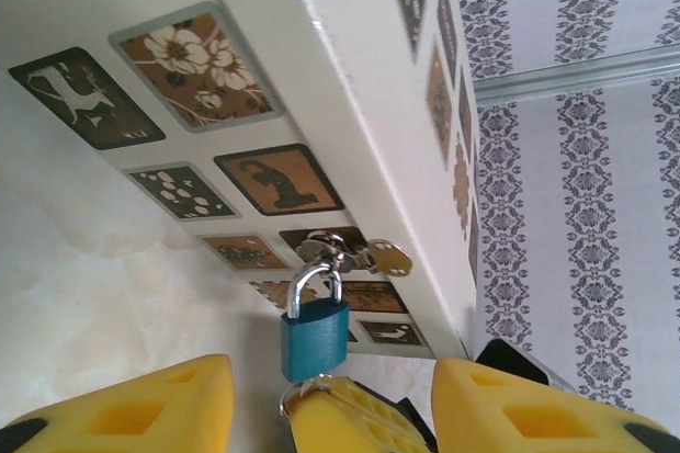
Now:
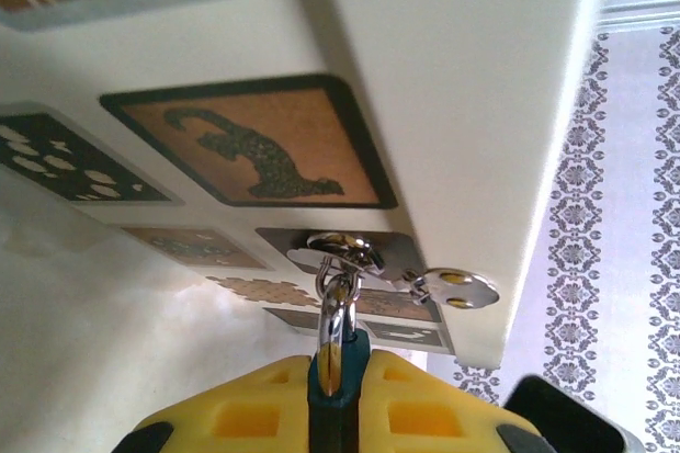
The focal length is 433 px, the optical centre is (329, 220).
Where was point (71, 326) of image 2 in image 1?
[189, 290]
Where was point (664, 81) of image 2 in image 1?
[660, 127]
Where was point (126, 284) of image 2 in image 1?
[215, 272]
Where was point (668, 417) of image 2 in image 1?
out of view
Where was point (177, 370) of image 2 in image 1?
[242, 335]
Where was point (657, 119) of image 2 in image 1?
[660, 160]
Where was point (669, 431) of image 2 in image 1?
out of view
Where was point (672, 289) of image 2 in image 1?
out of view
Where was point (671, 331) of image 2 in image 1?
out of view
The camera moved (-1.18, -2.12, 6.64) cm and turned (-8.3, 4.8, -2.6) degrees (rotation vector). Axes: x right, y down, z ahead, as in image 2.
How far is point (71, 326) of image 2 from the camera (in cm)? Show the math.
In image 1: (189, 290)
Lens distortion: small
With the camera's turn undone = (189, 290) rotated by (8.3, -4.8, 2.6) degrees = (148, 220)
Disparity in y = 220 − 326 = -106 px
Pixels from centre = 220 − 220 = 0 px
Depth = (focal length × move down − pixels from centre × move ahead) ÷ disparity = (433 × (-2.12) − 0 × 6.64) ÷ (-106) = (-917.96 − 0) ÷ (-106) = -917.96 ÷ (-106) = 8.7 cm
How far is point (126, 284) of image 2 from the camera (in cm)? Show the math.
In image 1: (215, 272)
Lens distortion: small
With the camera's turn undone = (215, 272) rotated by (8.3, -4.8, 2.6) degrees = (175, 203)
Disparity in y = 203 − 284 = -81 px
Pixels from centre = 203 − 220 = -17 px
Depth = (focal length × move down − pixels from centre × move ahead) ÷ disparity = (433 × (-2.12) − (-17) × 6.64) ÷ (-81) = (-917.96 − (-112.88)) ÷ (-81) = -805.08 ÷ (-81) = 9.9 cm
